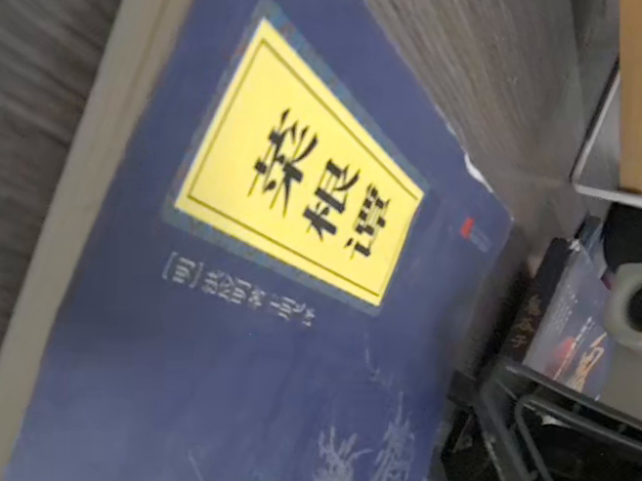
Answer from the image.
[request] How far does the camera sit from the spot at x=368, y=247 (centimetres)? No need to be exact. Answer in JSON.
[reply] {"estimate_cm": 17}
